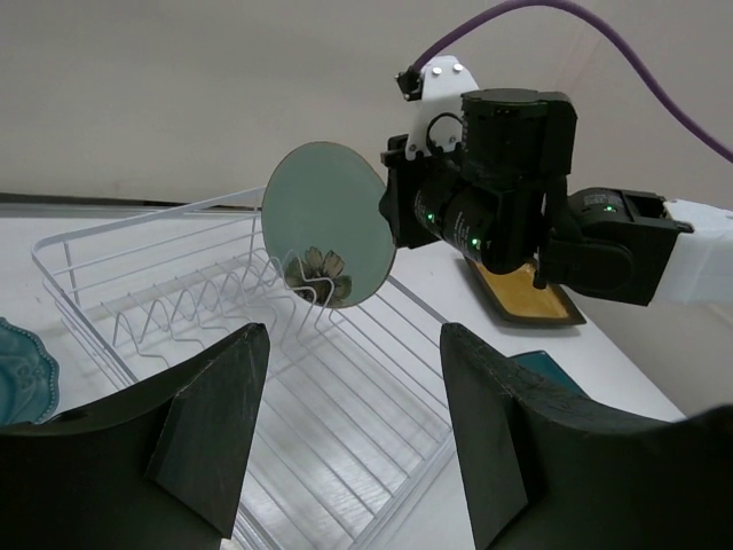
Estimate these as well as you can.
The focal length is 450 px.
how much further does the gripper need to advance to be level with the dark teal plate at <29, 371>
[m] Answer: It's 0.112m.
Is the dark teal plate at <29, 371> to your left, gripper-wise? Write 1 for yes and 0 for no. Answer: 1
